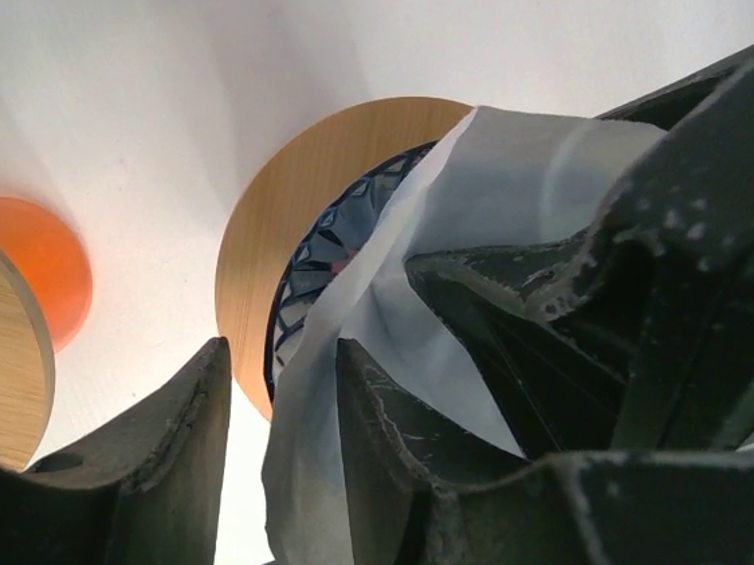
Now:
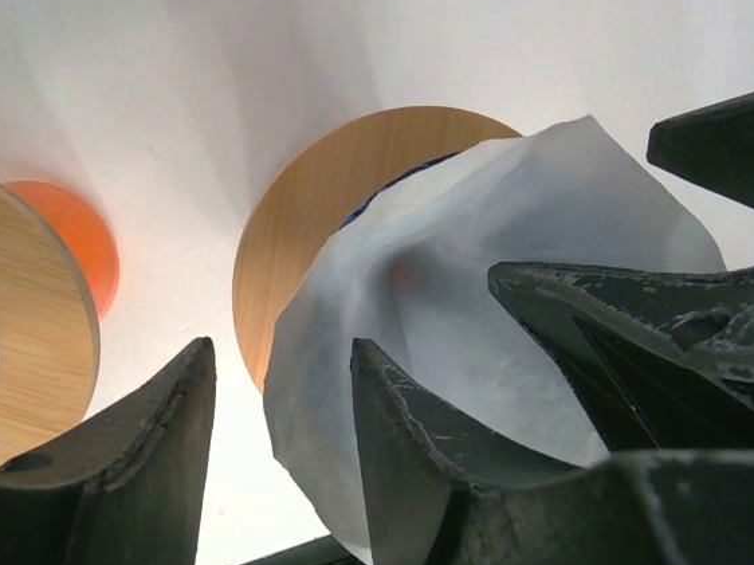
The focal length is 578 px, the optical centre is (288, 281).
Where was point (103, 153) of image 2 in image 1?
[74, 166]
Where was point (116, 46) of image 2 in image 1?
[83, 58]
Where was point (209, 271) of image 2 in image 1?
[186, 283]
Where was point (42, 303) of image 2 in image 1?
out of view
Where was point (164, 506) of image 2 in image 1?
on the gripper
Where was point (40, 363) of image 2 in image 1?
out of view
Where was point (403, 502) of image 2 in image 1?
on the gripper
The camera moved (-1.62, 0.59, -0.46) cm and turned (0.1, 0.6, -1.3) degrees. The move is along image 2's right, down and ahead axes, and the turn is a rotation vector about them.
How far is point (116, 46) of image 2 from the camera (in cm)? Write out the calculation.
Match in image 1: (83, 58)
Lens distortion: small
Corrected for the turn = (83, 58) rotated by (-0.1, -0.6, 1.3) degrees = (81, 54)
Shift in x = 81 - 116 = -35 px
Pixels from centre = 81 - 288 = -207 px
Depth = (focal length × move right - pixels from centre × move ahead) / shift = (578 × (-1.62) - (-207) × (-0.46)) / (-35) = (-936.36 - 95.22) / (-35) = -1031.58 / (-35) = 29.5 cm
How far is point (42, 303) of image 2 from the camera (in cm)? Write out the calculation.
Match in image 1: out of view, so can't triangulate
Estimated depth ≈ 17.6 cm
